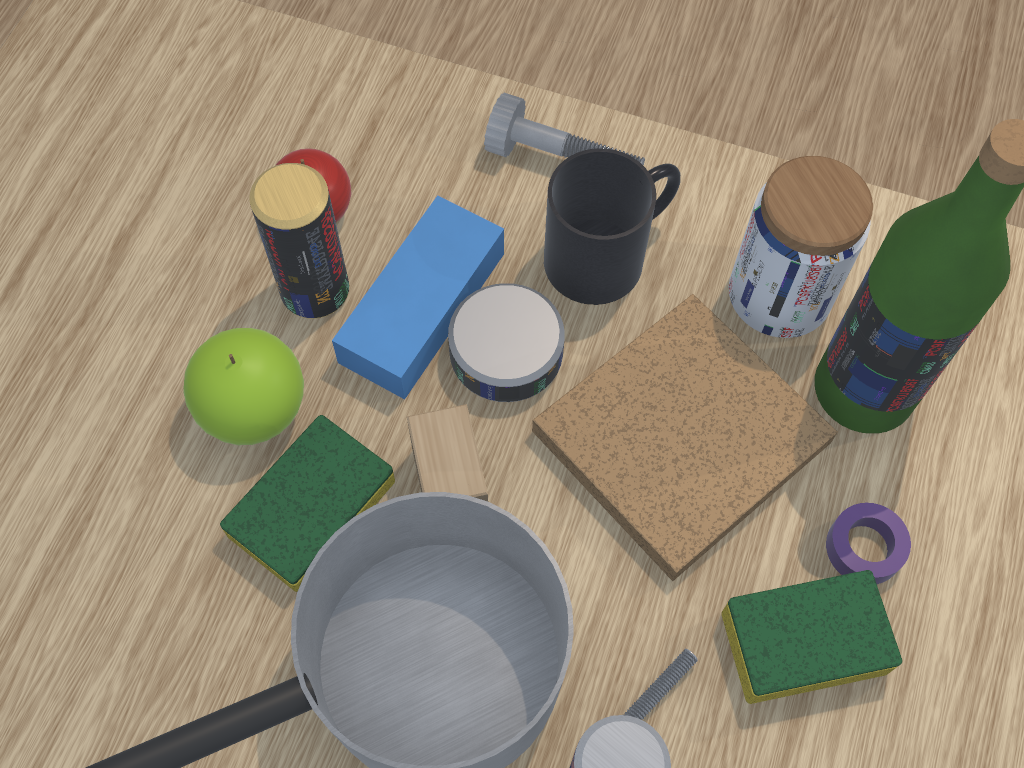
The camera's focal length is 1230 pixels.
The depth of the sponge at x=810, y=636 is 80 centimeters.
Of the jar at x=800, y=245 and the bolt at x=530, y=132, the more remote from the camera is the bolt.
As the crow flies, the jar at x=800, y=245 to the bolt at x=530, y=132 is 26 centimeters.
